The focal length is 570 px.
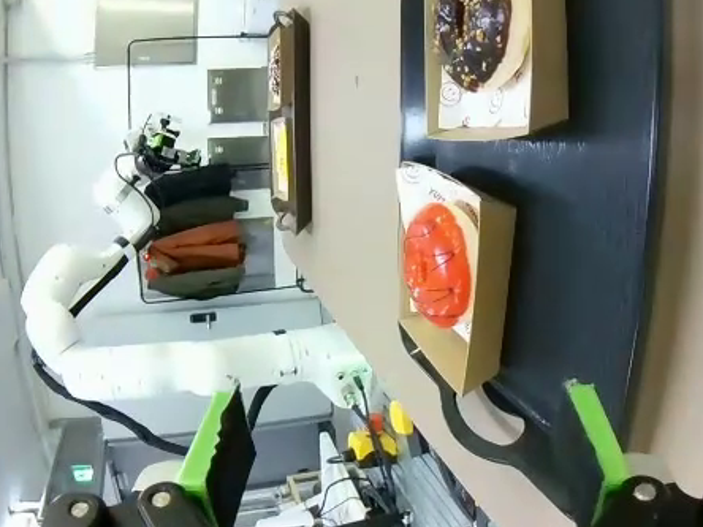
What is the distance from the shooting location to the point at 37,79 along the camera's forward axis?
12.461 ft

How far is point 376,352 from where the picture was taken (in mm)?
699

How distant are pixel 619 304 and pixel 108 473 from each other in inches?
195.16

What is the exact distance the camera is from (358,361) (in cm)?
116.1

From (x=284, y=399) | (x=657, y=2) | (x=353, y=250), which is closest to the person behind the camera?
(x=657, y=2)

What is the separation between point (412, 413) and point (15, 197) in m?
4.354

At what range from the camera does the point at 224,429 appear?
12.0cm

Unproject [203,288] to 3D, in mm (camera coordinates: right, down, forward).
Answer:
(-1145, 200, 4348)

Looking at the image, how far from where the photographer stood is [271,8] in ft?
13.654

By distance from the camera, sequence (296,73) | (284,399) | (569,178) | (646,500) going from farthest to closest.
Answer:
(284,399) > (296,73) > (569,178) > (646,500)

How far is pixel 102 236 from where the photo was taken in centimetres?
421.1

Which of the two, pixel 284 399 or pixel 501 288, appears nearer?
pixel 501 288

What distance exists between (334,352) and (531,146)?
2.883 feet

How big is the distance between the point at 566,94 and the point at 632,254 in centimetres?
9.8

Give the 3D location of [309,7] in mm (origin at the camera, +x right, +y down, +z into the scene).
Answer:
(-73, -419, 878)

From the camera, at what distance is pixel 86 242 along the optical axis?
13.748 feet

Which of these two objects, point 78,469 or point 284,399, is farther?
point 284,399

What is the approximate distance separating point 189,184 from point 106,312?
125.2 cm

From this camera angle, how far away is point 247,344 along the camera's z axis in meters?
1.154

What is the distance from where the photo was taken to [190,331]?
4.572m

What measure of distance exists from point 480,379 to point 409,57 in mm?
263

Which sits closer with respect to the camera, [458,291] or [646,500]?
[646,500]

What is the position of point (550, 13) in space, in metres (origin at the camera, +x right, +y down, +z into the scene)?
(0.108, -0.137, 0.281)
